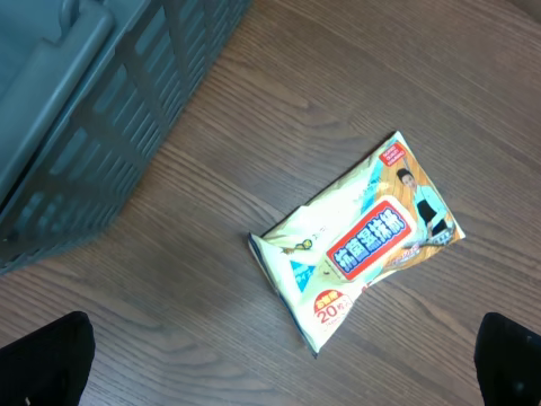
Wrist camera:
What is the two-direction offset between the gripper axis and the grey slatted basket seen at [50, 103]? Answer in a sentence.
Answer:
You'd go 8.2 cm to the left and 4.7 cm up.
How far in front of the end effector tip, along its axis, is the packet seen at [375, 224]? Tell me briefly.
Answer:
Looks like 25.0 cm.
How far left or right of the fingertips is the packet seen at [375, 224]? Tell me briefly.
Answer:
9.8 cm to the right or so.
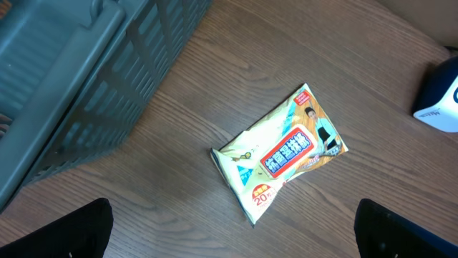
What is the two-direction offset between the gripper axis and the grey slatted basket seen at [83, 70]? Answer in a sentence.
Answer:
You'd go 8.3 cm to the left and 4.5 cm up.
How far in front of the end effector tip, along its axis, is the grey slatted basket seen at [83, 70]? Tell me briefly.
Answer:
Looks like 6.2 cm.
How far left or right of the fingertips is the packet seen at [291, 142]? Tell me briefly.
Answer:
9.8 cm to the right or so.
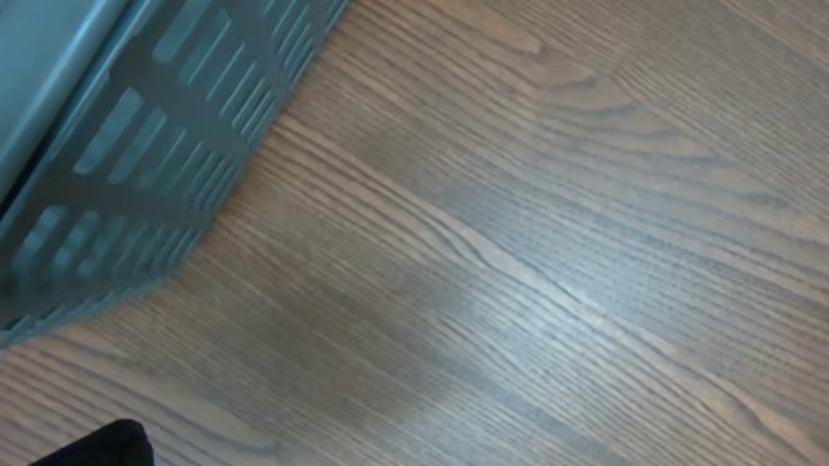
What is the two-direction offset between the gripper axis and the grey slatted basket seen at [49, 197]? Answer in a sentence.
Answer:
You'd go 10.5 cm to the left and 0.9 cm up.
How far in front of the end effector tip, along its axis, is the grey slatted basket seen at [49, 197]? Tell me briefly.
Answer:
Looks like 7.5 cm.
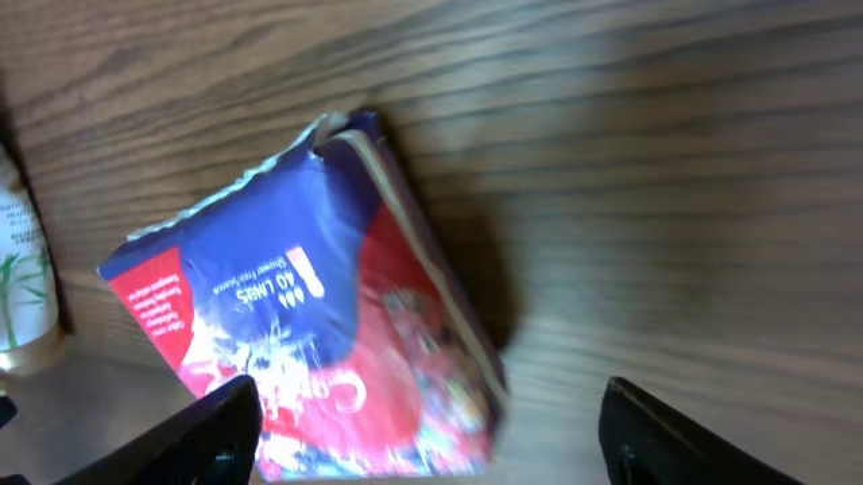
What is the two-direction offset between the gripper axis and the packet seen at [289, 287]? Answer in a sentence.
Answer:
You'd go 4.4 cm to the left and 0.0 cm up.
How far in front of the end effector tip, along its axis, is the packet seen at [289, 287]? Tell me briefly.
Answer:
Looks like 4.7 cm.
